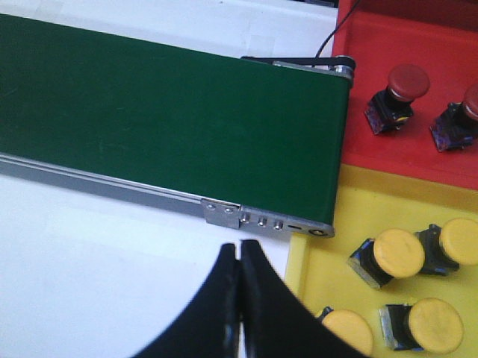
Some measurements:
Point to the red tray, then give the depth in cm.
=> (436,98), 43 cm
